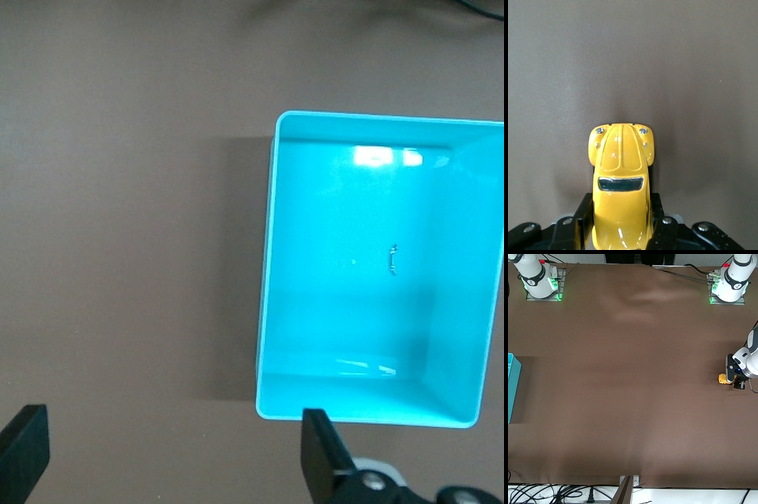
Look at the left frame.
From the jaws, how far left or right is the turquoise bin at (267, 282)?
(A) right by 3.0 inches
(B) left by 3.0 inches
(A) right by 3.0 inches
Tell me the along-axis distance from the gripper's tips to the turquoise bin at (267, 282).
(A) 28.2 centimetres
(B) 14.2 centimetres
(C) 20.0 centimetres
(A) 28.2 centimetres
